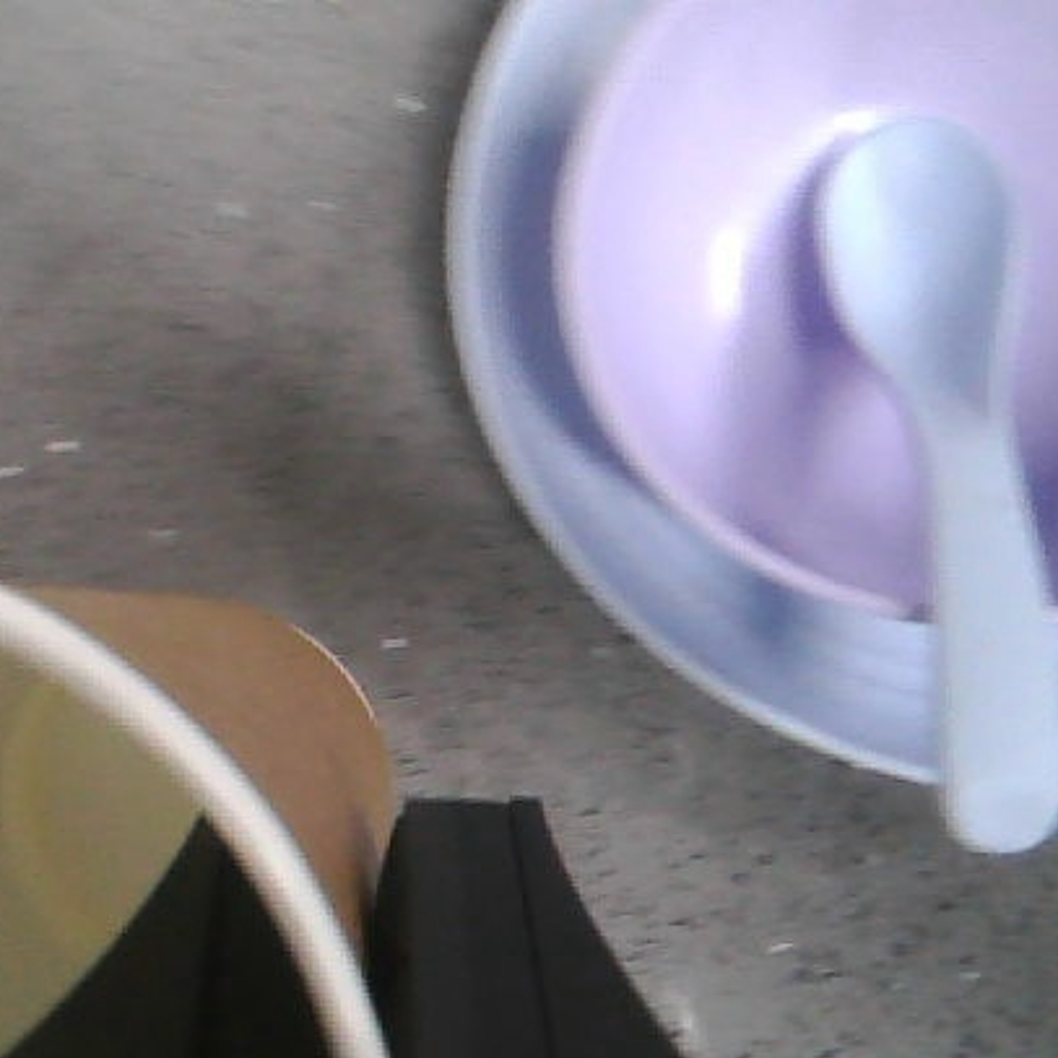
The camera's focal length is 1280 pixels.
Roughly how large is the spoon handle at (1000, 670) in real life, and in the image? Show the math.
Physical size: about 7.2 cm
Opposite edges: (986, 413), (1010, 852)
Apparent size = sqrt((1010 - 986)^2 + (852 - 413)^2) = 440 px
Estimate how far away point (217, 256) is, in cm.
30.2
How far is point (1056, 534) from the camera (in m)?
0.23
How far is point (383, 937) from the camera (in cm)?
9.4
